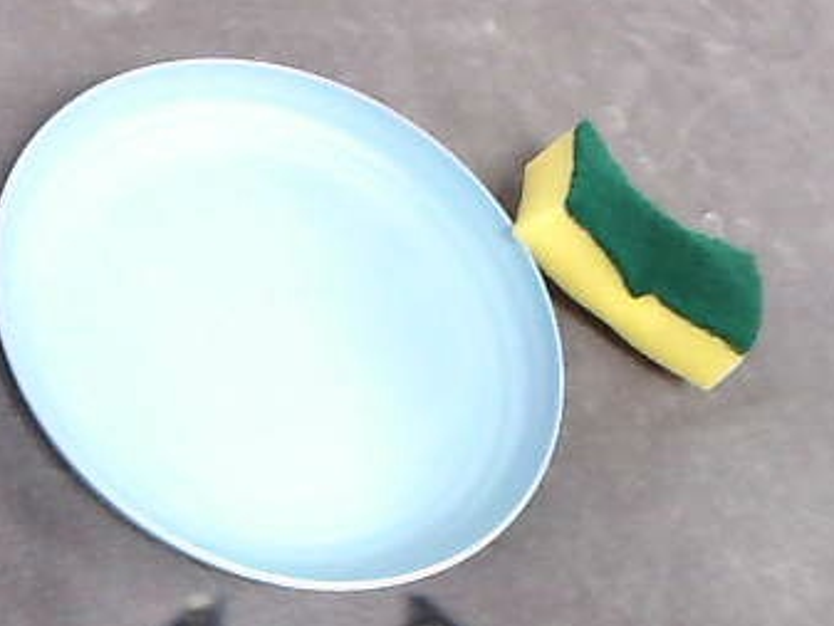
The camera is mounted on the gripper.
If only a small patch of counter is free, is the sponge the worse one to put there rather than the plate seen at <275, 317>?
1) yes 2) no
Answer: 2
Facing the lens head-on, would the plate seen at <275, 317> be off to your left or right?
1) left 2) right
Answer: 2
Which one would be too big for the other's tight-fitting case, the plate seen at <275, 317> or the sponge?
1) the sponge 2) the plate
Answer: 2
